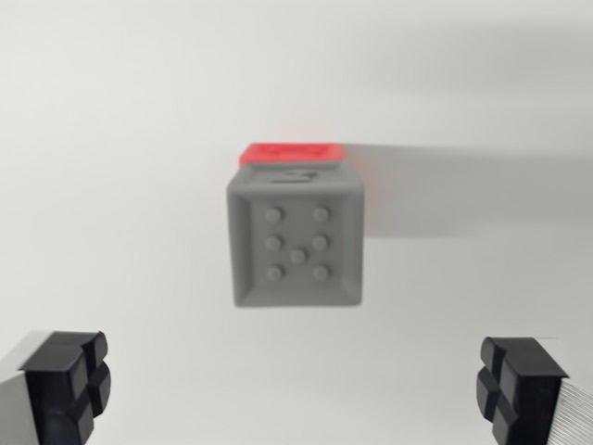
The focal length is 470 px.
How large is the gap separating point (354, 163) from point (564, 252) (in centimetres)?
15.1

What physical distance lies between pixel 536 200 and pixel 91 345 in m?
0.280

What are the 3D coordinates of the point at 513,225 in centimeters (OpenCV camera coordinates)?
(13.6, 0.1, 30.4)

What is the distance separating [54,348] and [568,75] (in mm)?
298

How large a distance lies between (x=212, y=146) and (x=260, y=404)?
0.611ft

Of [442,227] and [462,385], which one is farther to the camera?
[462,385]

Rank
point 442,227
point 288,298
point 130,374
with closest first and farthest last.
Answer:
point 288,298 < point 442,227 < point 130,374

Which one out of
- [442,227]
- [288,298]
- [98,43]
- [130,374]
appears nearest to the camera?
[288,298]

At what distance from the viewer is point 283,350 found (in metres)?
0.327

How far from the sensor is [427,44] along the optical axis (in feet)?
0.896

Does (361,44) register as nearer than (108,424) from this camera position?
Yes

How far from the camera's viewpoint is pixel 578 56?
0.276m

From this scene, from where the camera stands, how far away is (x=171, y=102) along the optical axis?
0.281 m

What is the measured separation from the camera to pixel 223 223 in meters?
0.302

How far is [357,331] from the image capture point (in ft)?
1.063

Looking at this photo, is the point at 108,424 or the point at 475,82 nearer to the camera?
the point at 475,82

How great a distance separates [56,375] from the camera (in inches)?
3.54

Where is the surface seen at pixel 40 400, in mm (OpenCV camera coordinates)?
(-51, 34, 91)

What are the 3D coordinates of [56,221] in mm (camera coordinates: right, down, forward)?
(-157, -2, 300)

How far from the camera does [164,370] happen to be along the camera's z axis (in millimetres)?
330

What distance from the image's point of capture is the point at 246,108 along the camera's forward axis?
0.282 m

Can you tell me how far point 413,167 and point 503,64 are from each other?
0.254 feet

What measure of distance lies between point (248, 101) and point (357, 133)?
0.068m
